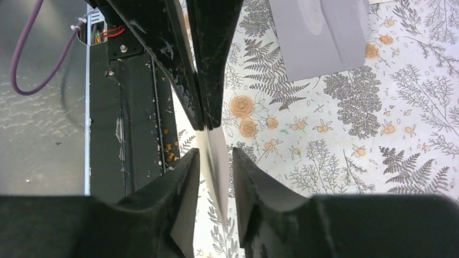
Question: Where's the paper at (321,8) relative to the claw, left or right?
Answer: Right

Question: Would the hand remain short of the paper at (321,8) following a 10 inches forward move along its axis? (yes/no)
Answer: Yes

